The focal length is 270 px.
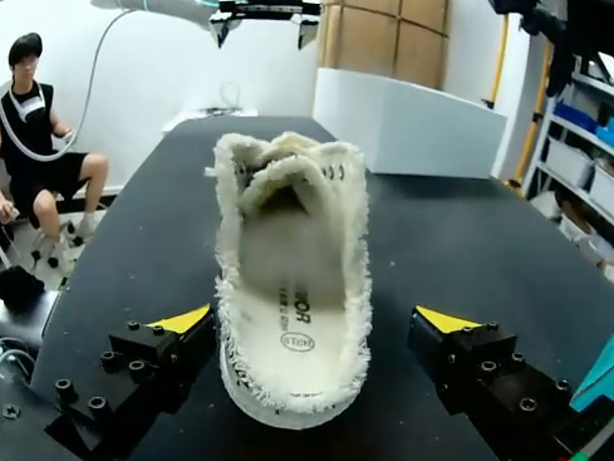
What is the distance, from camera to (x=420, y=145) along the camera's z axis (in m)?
0.372

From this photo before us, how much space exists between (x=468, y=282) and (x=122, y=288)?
29.3 cm

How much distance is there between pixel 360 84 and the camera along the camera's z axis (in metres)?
0.389

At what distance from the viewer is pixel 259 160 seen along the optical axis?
177 mm

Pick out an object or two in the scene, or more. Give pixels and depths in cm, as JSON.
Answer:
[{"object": "insole", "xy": [291, 287], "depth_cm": 14.7}]

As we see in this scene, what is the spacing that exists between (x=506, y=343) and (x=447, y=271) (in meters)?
0.171

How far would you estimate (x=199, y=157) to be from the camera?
0.384m

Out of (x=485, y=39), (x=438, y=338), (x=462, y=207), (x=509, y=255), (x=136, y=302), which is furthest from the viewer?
(x=485, y=39)

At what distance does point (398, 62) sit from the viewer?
1.229m

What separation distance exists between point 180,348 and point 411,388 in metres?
0.128

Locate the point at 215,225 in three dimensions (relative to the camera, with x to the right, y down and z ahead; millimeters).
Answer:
(-88, -4, 245)

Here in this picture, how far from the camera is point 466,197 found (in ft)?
1.174

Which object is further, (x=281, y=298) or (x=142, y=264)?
(x=142, y=264)

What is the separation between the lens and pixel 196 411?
108mm

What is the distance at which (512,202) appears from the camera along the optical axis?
37.4 cm

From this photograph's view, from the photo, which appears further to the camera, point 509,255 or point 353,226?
point 509,255

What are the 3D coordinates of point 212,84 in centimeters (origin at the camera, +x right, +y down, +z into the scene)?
(-53.8, -81.2, 126.4)

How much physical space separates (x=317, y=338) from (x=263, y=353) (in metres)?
0.029
